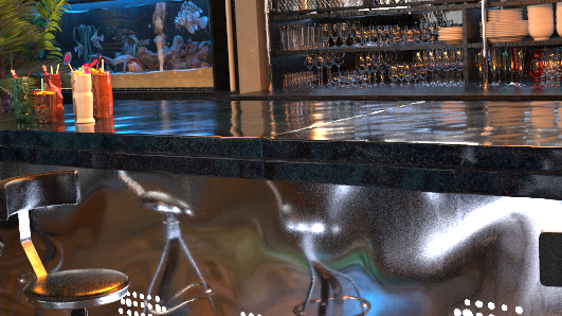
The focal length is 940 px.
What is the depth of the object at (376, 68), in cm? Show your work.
Opposite edges: (376, 51), (376, 85)
True size ≈ 23.3 cm
Size in the image = 85 − 51 = 34 px
Distance from the camera = focal length × true size / size in the image = 940 × 23.3 / 34 = 644.2 cm
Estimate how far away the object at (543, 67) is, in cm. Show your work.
Opposite edges: (543, 49), (543, 86)
True size ≈ 22.3 cm
Size in the image = 86 − 49 = 37 px
Distance from the camera = focal length × true size / size in the image = 940 × 22.3 / 37 = 566.5 cm
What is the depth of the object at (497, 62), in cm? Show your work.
Opposite edges: (496, 47), (498, 81)
True size ≈ 21.9 cm
Size in the image = √((498 − 496)² + (81 − 47)²) = 34 px
Distance from the camera = focal length × true size / size in the image = 940 × 21.9 / 34 = 605.5 cm
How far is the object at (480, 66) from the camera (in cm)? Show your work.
Opposite edges: (479, 49), (481, 87)
True size ≈ 23.5 cm
Size in the image = √((481 − 479)² + (87 − 49)²) = 38 px
Distance from the camera = focal length × true size / size in the image = 940 × 23.5 / 38 = 581.3 cm
